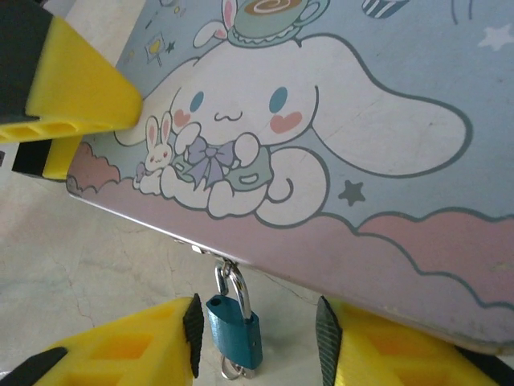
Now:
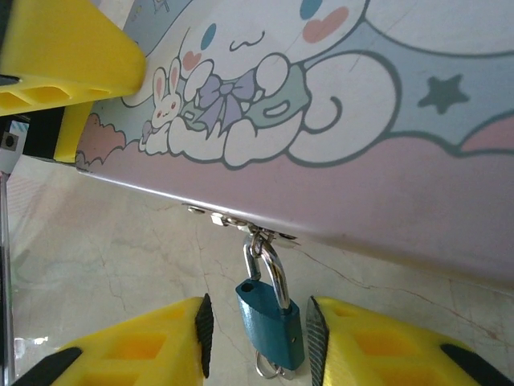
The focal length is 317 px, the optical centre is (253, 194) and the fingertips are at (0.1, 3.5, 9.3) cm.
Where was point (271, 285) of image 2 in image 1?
[237, 300]
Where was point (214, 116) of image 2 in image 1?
[200, 172]
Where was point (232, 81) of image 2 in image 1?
[216, 147]
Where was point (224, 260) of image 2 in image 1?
[195, 282]
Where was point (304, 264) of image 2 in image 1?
[266, 285]
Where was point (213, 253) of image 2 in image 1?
[184, 275]
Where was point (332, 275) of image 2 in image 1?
[289, 294]
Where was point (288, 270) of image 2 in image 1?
[252, 289]
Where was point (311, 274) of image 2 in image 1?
[271, 293]
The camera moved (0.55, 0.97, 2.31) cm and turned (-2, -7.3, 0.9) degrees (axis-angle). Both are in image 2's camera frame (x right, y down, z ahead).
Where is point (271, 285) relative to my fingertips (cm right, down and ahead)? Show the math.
Same point in image 1: (237, 300)
Lens distortion: small
With the camera's turn undone = (237, 300) rotated by (2, 7.3, -0.9) degrees = (279, 288)
Shift in x = 279 − 271 = 8 px, too small to triangulate
Depth by eye ≈ 11.2 cm
Right of the camera = (x − centre x) × depth / focal length = (271 − 253) × 11.2 / 317 = 0.6 cm
Down from the camera = (y − centre y) × depth / focal length = (285 − 194) × 11.2 / 317 = 3.2 cm
Offset = (right, down, depth) − fingertips = (0.6, 3.2, 11.2) − (0.1, 3.5, 9.3) = (0.5, -0.3, 1.9) cm
Between the fingers? no
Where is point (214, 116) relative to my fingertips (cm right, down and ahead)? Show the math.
Same point in image 1: (200, 172)
Lens distortion: small
With the camera's turn undone = (200, 172) rotated by (2, 7.3, -0.9) degrees = (240, 162)
Shift in y = 162 − 116 = 46 px
Pixels from centre = 162 − 194 = -32 px
Depth = (focal length × move down − pixels from centre × move ahead) / shift = (317 × 0.97 − (-32) × 2.31) / 46 = (307.49 − (-73.92)) / 46 = 381.41 / 46 = 8.3 cm
Right of the camera = (x − centre x) × depth / focal length = (214 − 253) × 8.3 / 317 = -1.0 cm
Down from the camera = (y − centre y) × depth / focal length = (116 − 194) × 8.3 / 317 = -2.0 cm
Offset = (right, down, depth) − fingertips = (-1.0, -2.0, 8.3) − (0.1, 3.5, 9.3) = (-1.1, -5.5, -1.0) cm
Between the fingers? no
